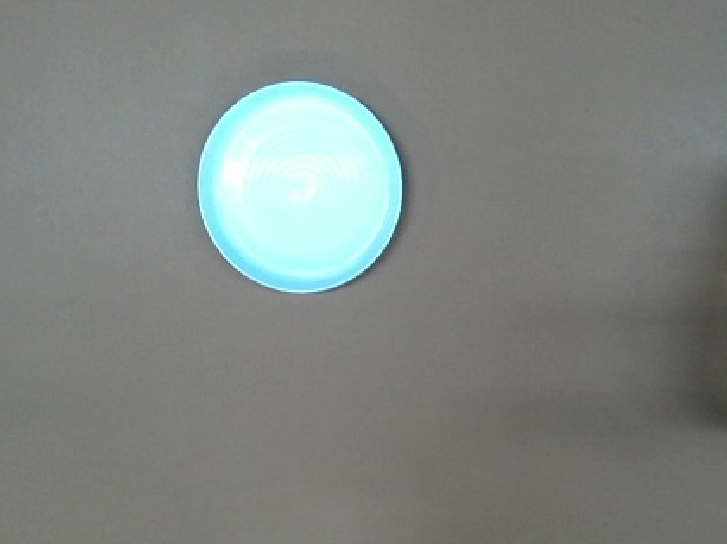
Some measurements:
The camera is separated from the light blue plate at column 299, row 171 by 0.601m.
The span of the light blue plate at column 299, row 171 from edge to edge is 0.182m.
